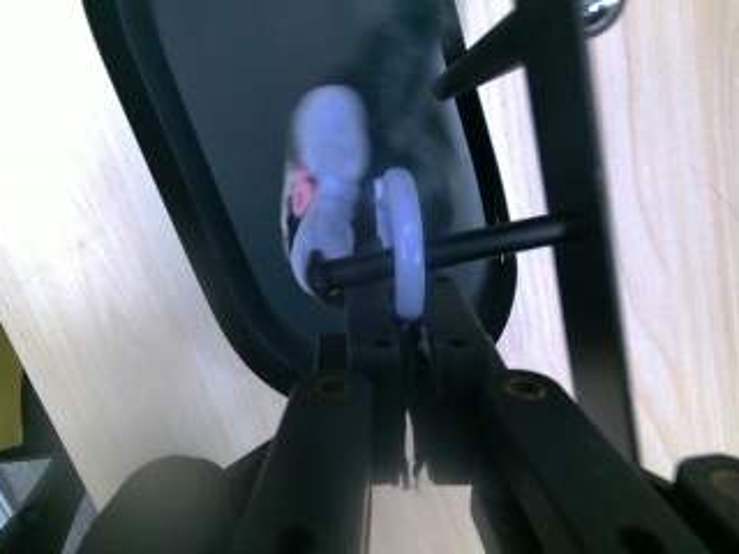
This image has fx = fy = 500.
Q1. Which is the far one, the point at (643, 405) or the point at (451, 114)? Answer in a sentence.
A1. In terms of distance to the camera, between the point at (643, 405) and the point at (451, 114) the larger belongs to the point at (643, 405).

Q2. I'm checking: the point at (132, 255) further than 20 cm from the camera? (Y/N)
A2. Y

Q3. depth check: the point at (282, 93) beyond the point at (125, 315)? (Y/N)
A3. N

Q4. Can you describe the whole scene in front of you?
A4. Your dark gripper is reaching toward a black rack with pegs, and a pale lavender ring is around one of the pegs. Beneath it is a dark tray with rounded corners, with a blurry pale lavender object with a pink patch and a dark greenish blur seen over it. The tray rests on a light wood-grain surface.

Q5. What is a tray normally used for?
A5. A tray is normally used for holding or carrying small items together.

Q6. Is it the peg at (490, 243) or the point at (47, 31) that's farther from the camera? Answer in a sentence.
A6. Measured from the camera, the farther of the peg at (490, 243) and the point at (47, 31) is the point at (47, 31).

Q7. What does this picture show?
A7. It shows your dark gripper at a pale lavender ring on a black peg, above a dark tray on a light wood-grain surface.

